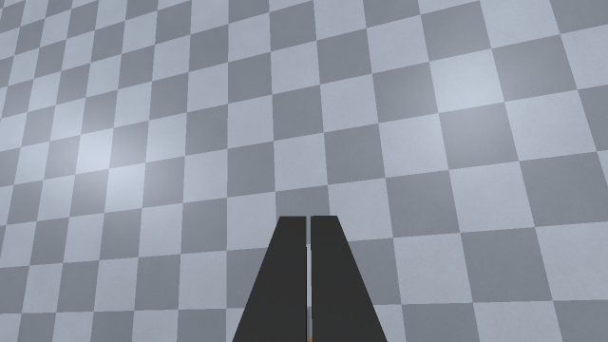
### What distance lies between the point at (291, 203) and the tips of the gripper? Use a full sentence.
From the end effector fingertips to the point at (291, 203) it is 5 cm.

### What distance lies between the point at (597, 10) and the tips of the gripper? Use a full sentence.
From the end effector fingertips to the point at (597, 10) it is 13 cm.

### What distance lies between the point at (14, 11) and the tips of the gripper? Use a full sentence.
From the end effector fingertips to the point at (14, 11) it is 27 cm.

